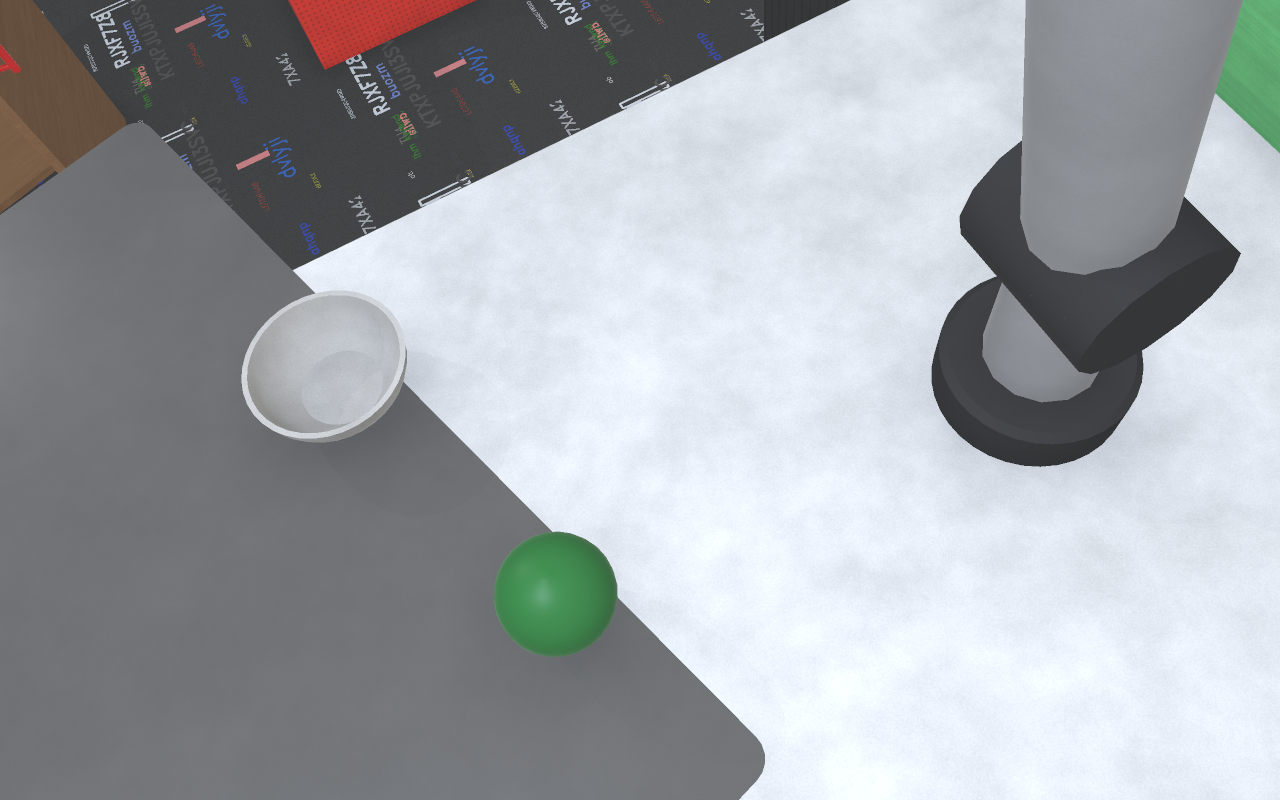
Prompt: In this picture, how far from the camera is the bowl near x=325, y=366 in millimetres?
Response: 595

Prompt: Depth of the spot at pixel x=932, y=338 minus depth of the spot at pixel x=601, y=564 in millimetres?
Response: 81

Prompt: Less than 1000mm between the lens and the spot at pixel x=1218, y=103?
Response: yes

Prompt: Not the pixel distance, the real one: how far is the bowl near x=325, y=366 from the ball near x=555, y=594 in millimetres?
Response: 210

